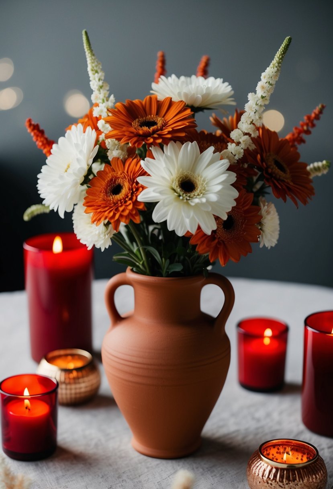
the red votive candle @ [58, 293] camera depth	43.7 in
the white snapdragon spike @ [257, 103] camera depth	33.1 in
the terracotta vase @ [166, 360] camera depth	34.4 in
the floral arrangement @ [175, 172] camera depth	32.4 in
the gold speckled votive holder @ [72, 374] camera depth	40.0 in
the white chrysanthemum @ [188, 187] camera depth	32.3 in
